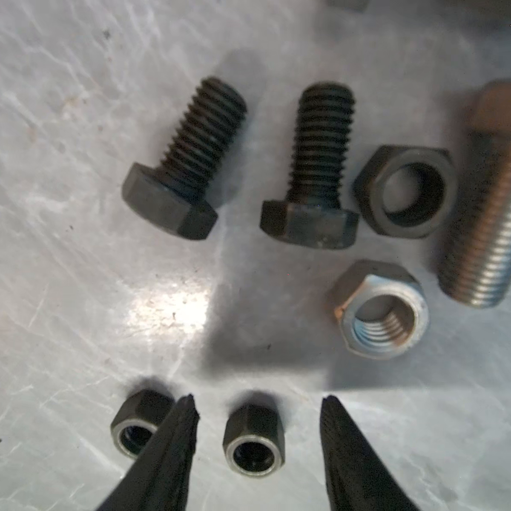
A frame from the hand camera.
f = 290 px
**After the silver screw at (x=509, y=199) and the silver nut at (x=382, y=310) trade places, the silver nut at (x=382, y=310) ends up on which side of where it started in the image, right or left?**
Right

**A curtain drawn across the picture starting from the right side would cover which first, the small black nut at (x=253, y=442) or the silver screw at (x=509, y=199)?**
The silver screw

**With y measured upward from the image's bottom edge, is the y of the silver screw at (x=509, y=199) less than the y of the silver nut at (x=382, y=310)?**
No

**If a hook dragged the silver nut at (x=382, y=310) horizontally until it reached the nearer side edge of the picture, would it move right or left?**
Right

**Scanning the photo bottom row first and moving up, which gets encountered earlier, the silver screw at (x=509, y=199) or the small black nut at (x=253, y=442)?**
The small black nut

**If this photo were rotated 180 degrees, which would then sit nearer the top edge, the small black nut at (x=253, y=442) or the silver nut at (x=382, y=310)?**
The small black nut

